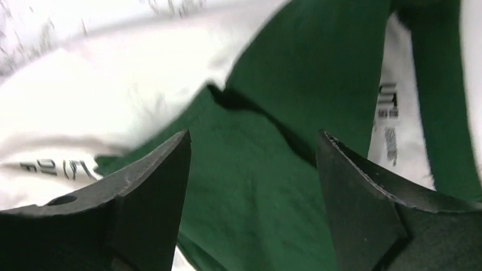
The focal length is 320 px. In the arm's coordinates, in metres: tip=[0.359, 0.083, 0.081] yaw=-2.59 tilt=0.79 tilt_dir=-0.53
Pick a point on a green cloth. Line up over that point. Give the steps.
Green cloth: pixel (255, 233)
Where the gripper would land: (284, 118)
Offset right in the image ~ -0.024 m
Offset up in the image ~ -0.087 m
Image right, in the arm's axes = (cos(yaw), sin(yaw)) = (cos(-2.59), sin(-2.59)) = (-0.852, -0.524)
Image up, in the arm's axes = (-sin(yaw), cos(yaw)) = (0.524, -0.852)
Move = offset right * image right + offset up * image up = -0.024 * (-0.852, -0.524) + (-0.087) * (0.524, -0.852) = (-0.025, 0.087) m
Goal = tip + move = (0.359, 0.083) + (-0.025, 0.087) = (0.334, 0.170) m
Distance to move = sqrt((-0.025)**2 + 0.087**2) = 0.091 m
Lined up already (within 0.02 m)? 0.091 >= 0.02, so no
